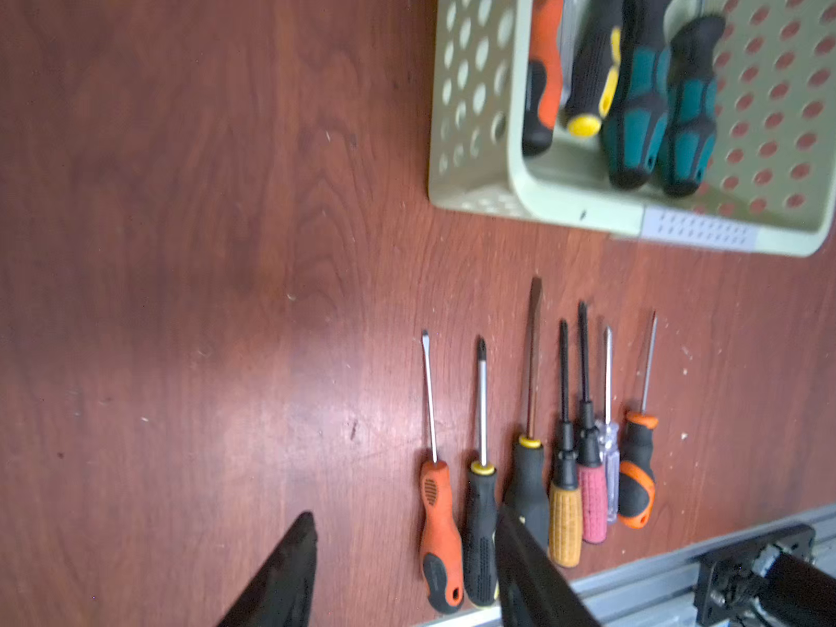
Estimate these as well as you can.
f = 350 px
Check whether the orange screwdriver seen at (x=439, y=541) lies right of the TCP. Answer: Yes.
Check whether the pale green perforated bin seen at (x=790, y=50) lies right of the TCP. Answer: Yes.
Check whether the orange-and-black screwdriver seen at (x=637, y=484) lies right of the TCP. Answer: Yes.
Check whether the teal-and-black screwdriver seen at (x=634, y=127) lies right of the TCP. Answer: Yes.
Would the hand remain short of the orange-and-black screwdriver seen at (x=637, y=484) following a 8 in forward move along its axis? Answer: No.
